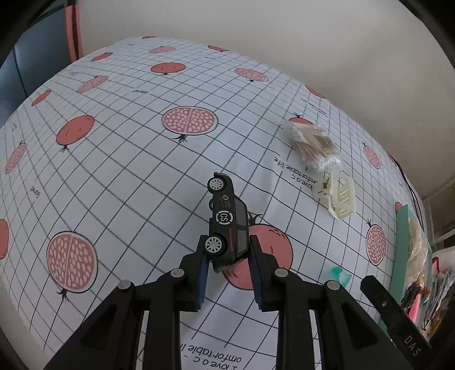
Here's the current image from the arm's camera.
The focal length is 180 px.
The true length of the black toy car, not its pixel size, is 6.3 centimetres.
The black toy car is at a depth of 10.1 centimetres.
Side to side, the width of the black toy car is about 2.4 centimetres.
